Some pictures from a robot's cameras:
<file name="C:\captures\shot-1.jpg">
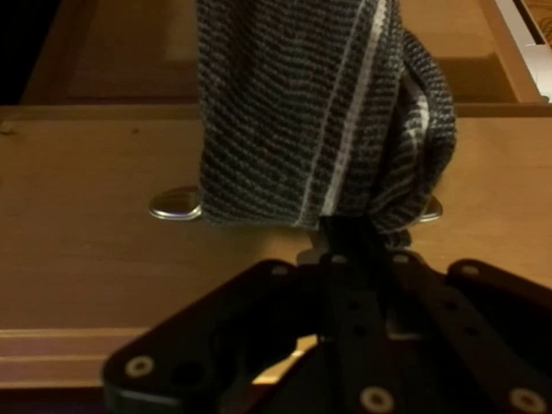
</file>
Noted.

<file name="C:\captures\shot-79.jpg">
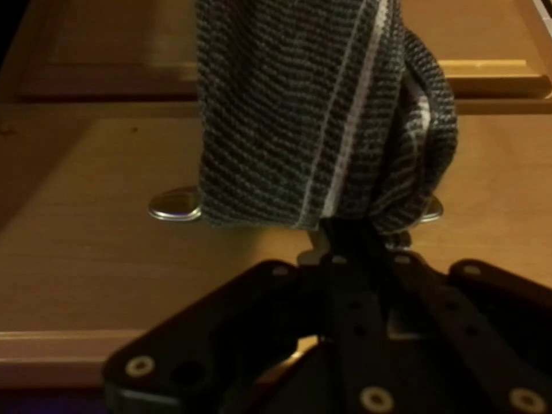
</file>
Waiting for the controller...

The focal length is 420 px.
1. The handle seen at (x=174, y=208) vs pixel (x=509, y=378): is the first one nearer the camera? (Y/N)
N
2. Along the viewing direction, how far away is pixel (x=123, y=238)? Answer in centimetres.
Estimated at 19.0 centimetres.
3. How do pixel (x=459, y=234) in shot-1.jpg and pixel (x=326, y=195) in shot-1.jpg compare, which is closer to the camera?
Pixel (x=326, y=195) in shot-1.jpg, I think.
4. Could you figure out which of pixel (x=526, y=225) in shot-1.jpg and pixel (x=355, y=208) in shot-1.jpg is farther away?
Pixel (x=526, y=225) in shot-1.jpg.
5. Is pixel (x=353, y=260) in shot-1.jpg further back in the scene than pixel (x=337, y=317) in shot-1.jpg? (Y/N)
Y
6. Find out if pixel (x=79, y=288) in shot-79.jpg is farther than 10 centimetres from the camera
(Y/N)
Y
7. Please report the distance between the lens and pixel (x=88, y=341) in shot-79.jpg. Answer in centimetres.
Estimated at 16.5 centimetres.
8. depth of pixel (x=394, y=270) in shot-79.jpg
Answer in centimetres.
Looks like 11.7 centimetres.
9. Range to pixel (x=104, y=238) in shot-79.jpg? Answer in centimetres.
19.0 centimetres or so.
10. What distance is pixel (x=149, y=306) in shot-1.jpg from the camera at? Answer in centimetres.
Approximately 17.1 centimetres.
